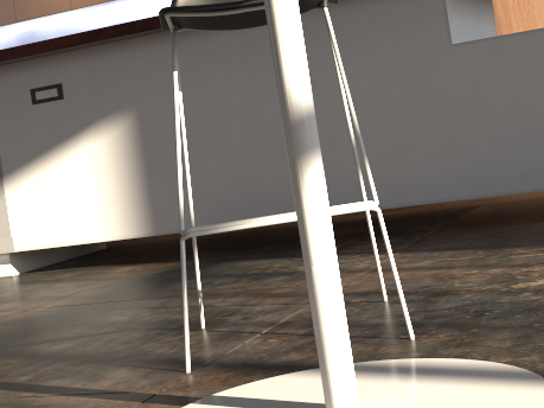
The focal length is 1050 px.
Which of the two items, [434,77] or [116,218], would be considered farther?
[116,218]

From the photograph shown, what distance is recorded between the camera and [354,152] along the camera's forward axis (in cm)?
243

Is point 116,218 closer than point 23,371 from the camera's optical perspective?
No

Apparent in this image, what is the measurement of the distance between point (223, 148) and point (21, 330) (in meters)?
1.36

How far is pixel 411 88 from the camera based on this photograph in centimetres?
377

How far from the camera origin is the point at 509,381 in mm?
1644

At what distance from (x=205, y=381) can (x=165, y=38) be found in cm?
238

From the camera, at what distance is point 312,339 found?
2.22 metres

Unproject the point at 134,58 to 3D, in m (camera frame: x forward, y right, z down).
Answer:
(4.20, -0.56, -0.59)

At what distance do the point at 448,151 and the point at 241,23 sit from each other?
1660mm

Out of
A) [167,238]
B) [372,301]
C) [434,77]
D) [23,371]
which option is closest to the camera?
[23,371]

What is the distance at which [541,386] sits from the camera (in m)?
1.59

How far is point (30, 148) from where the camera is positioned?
4.44 meters

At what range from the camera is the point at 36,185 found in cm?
445

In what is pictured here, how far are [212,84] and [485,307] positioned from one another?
2.04m

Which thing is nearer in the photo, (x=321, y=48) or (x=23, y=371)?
(x=23, y=371)

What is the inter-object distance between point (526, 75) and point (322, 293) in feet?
7.42

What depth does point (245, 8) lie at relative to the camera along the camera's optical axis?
2.10 metres

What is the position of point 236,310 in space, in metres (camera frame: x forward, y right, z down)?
(2.75, -0.09, 0.27)

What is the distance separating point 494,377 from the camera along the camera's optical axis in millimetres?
1677

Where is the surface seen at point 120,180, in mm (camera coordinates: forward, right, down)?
(4286, -622, -95)

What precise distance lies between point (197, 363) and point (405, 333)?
1.40 ft

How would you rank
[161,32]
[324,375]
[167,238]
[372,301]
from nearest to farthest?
[324,375]
[372,301]
[161,32]
[167,238]
